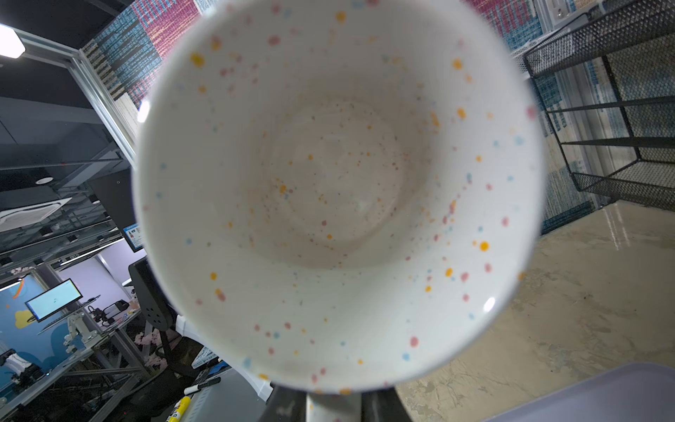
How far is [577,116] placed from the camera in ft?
1.835

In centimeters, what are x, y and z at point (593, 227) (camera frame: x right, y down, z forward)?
(56.6, 4.0, 51.6)

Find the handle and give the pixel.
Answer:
(333, 410)

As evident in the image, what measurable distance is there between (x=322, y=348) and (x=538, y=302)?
21.42 inches

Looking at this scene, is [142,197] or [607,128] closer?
[142,197]

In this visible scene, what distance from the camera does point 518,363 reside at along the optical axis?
0.369 metres

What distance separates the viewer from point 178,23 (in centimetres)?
57.3

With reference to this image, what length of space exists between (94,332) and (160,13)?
289.6 centimetres

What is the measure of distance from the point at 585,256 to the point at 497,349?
0.266m

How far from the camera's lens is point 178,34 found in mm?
578

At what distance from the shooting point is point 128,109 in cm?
62.3

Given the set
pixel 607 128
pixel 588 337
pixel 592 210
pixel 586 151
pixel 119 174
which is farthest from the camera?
pixel 119 174

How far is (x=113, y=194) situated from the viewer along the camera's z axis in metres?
0.683

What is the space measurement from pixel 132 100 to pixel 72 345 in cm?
274.2

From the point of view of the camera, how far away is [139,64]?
0.597 metres

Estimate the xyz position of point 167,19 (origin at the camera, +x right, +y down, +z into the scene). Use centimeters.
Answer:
(-40.2, -42.6, 57.3)

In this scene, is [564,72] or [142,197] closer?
[142,197]

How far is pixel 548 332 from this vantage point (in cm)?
38.5
